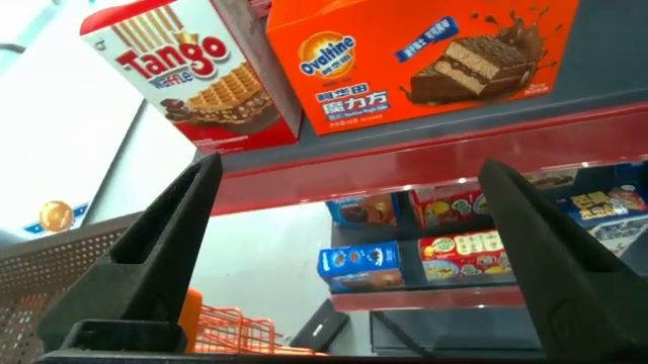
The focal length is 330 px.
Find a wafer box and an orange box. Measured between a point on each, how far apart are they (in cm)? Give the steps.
Wafer box: at (185, 46), depth ≈ 20.1 cm
Orange box: at (390, 61), depth ≈ 21.1 cm
Offset in the image plane ≈ 12.6 cm
Depth offset = 21.1 - 20.1 = 1.0 cm
Straight-line distance = √(offset in the image plane² + depth offset²) = √(12.6² + 1.0²) = 12.6 cm
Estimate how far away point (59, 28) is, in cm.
155.6
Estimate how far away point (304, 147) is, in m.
0.267
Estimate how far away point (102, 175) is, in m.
1.706
